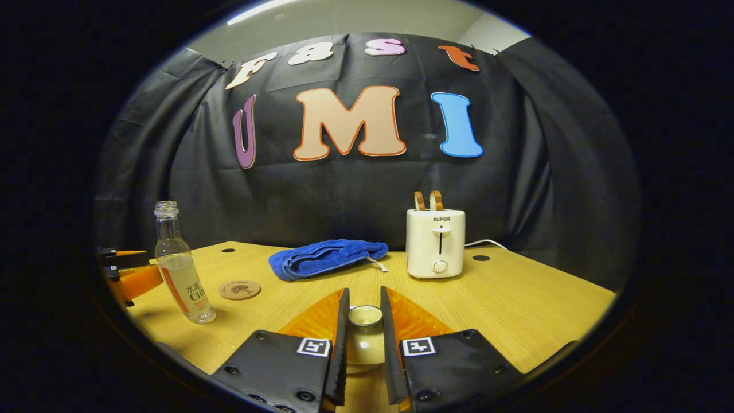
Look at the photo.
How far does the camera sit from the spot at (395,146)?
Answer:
I'd estimate 59.8 cm.
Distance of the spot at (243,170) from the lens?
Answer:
About 56.1 cm from the camera.
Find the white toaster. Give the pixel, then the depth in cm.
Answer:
(435,244), 39.0 cm
